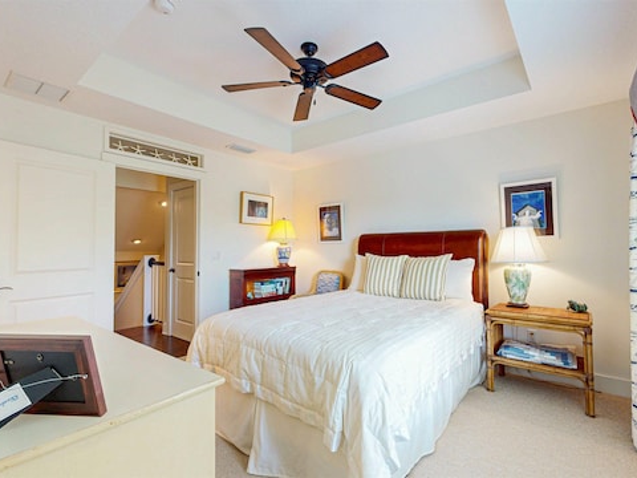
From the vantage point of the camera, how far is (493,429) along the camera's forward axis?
2075mm

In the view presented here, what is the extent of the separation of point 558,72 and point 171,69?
9.76 feet

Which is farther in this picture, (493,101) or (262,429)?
(493,101)

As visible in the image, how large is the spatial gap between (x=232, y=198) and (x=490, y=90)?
3090 millimetres

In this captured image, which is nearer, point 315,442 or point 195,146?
point 315,442

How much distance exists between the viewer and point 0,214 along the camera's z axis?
8.69 feet

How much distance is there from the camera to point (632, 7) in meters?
1.59

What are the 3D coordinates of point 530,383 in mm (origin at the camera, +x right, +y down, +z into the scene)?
(1816, 1232, 2725)

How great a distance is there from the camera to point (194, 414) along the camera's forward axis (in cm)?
95

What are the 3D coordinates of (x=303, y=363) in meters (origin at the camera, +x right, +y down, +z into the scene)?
(-0.07, 0.62, 1.68)

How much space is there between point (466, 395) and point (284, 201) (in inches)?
134

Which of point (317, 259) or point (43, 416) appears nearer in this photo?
point (43, 416)

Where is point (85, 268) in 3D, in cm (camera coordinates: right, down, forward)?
(-202, 26, 307)

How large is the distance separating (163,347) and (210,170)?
2.24 meters

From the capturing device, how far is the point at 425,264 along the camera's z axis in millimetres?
3085

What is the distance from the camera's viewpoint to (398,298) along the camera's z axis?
310 centimetres

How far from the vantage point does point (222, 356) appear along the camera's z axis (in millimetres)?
2130

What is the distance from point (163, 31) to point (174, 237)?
3035 millimetres

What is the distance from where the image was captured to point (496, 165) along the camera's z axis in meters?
3.10

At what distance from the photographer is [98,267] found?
3160 millimetres

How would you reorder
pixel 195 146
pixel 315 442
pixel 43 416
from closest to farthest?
pixel 43 416 < pixel 315 442 < pixel 195 146

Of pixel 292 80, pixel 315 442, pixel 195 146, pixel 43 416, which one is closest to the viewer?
pixel 43 416

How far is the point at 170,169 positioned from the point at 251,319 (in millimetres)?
2299
